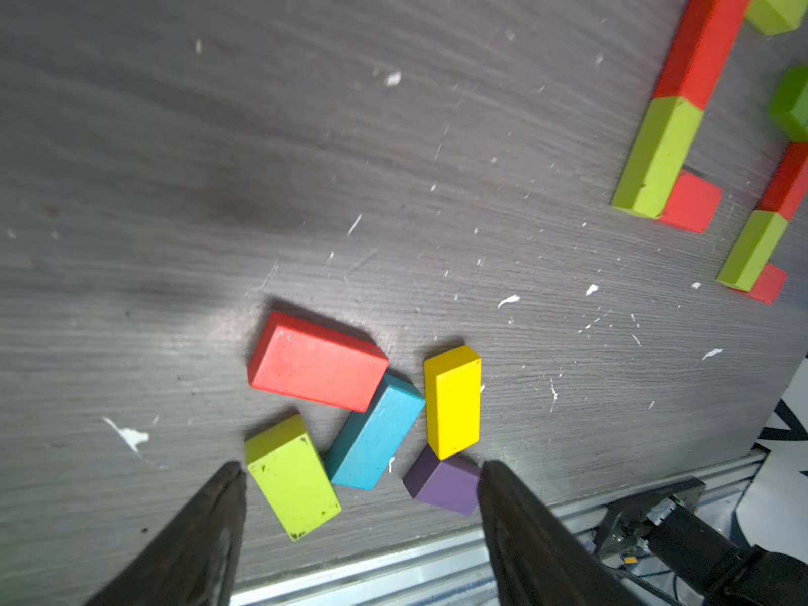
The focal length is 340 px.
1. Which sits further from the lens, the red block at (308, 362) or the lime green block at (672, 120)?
the lime green block
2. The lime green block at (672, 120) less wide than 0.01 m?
no
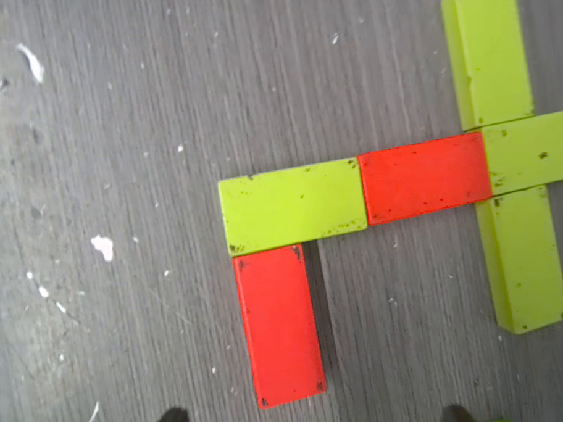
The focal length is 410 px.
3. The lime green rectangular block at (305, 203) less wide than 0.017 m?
no
